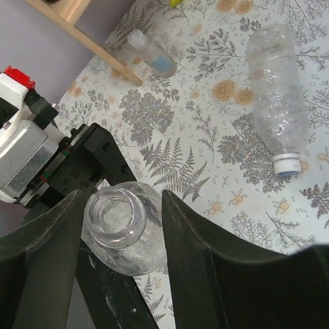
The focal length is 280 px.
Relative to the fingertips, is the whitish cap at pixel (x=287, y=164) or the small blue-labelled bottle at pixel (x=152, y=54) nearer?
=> whitish cap
